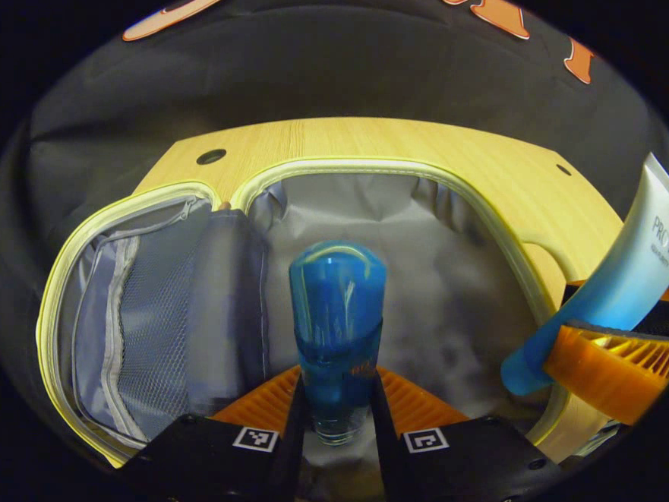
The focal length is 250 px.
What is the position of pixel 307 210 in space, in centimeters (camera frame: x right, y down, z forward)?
(-2.9, -4.8, 25.2)

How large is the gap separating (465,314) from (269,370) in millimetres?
165

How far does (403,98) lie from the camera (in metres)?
0.400

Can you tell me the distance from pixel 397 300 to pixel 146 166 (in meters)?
0.651

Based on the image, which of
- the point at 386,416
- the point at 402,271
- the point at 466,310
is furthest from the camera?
the point at 402,271

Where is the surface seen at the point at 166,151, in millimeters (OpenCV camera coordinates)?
(-402, -276, 434)

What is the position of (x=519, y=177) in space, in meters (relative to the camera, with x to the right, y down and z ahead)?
(0.369, -0.176, 0.366)

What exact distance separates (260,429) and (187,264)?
0.160 m

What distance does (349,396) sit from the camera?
3.91 inches

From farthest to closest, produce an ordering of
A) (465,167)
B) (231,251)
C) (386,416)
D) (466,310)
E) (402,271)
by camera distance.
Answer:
(465,167) > (402,271) > (466,310) > (231,251) > (386,416)

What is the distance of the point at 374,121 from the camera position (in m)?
0.455

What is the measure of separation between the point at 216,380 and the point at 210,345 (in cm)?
2.2

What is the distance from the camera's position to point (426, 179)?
225 millimetres

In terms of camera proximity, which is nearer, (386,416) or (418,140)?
(386,416)

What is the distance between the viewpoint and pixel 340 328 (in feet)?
0.279

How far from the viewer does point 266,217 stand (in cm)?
21.8

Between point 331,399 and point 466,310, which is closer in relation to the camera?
point 331,399

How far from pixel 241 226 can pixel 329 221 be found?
10.6 cm

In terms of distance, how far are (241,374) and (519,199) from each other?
463 millimetres

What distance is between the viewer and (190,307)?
12.4 centimetres

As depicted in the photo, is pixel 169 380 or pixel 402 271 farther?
pixel 402 271

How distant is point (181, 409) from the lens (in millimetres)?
103

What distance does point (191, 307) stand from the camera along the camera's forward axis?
0.124 metres
